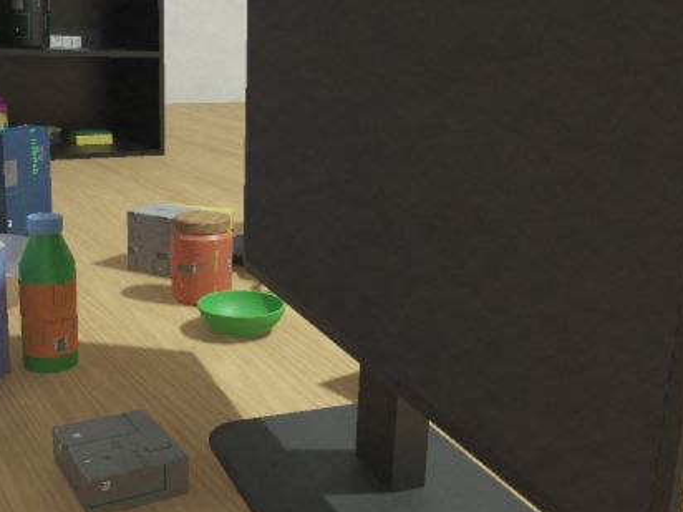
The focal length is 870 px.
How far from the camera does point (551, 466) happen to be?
1.322ft

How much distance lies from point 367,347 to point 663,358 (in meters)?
0.26

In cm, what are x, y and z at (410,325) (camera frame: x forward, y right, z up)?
(51.4, 4.0, -4.1)

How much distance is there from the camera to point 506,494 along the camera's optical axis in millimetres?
581

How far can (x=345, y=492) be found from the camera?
0.57 metres

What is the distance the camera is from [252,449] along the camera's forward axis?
2.037 ft

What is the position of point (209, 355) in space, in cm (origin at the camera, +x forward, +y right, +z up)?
(82.0, -12.6, -9.5)

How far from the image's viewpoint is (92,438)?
1.925 feet

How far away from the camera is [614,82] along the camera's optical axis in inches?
13.78

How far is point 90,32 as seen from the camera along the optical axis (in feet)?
7.07

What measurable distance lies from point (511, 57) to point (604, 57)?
62 mm

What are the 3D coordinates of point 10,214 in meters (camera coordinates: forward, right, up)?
(1.089, -0.425, 0.053)

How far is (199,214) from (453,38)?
1.860 feet

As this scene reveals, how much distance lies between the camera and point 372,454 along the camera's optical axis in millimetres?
596

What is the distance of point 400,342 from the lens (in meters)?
0.53
